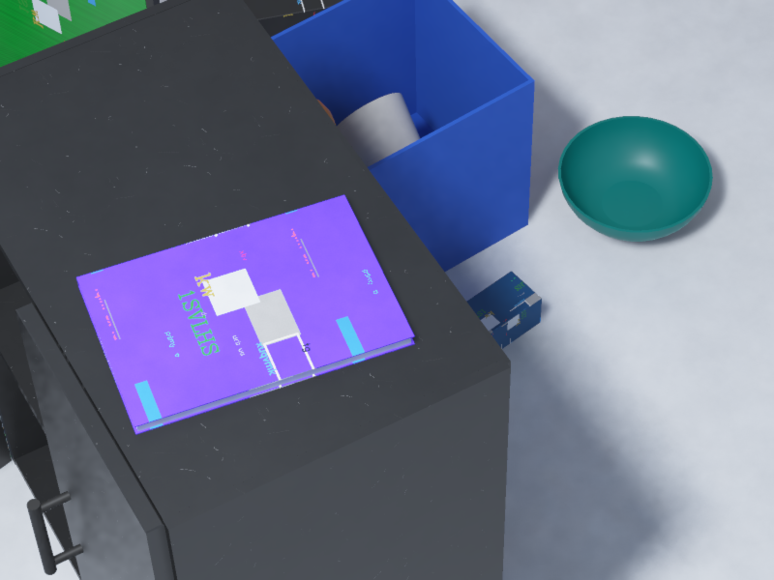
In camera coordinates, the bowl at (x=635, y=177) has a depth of 2.42 meters.
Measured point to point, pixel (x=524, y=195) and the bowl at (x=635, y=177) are 0.14 meters apart.
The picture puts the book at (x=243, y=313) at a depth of 1.67 meters.
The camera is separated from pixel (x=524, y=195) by 2.34 meters.
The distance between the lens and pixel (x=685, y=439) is 2.22 meters.
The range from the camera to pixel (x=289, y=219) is 1.72 meters.
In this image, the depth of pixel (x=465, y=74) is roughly 2.33 meters.
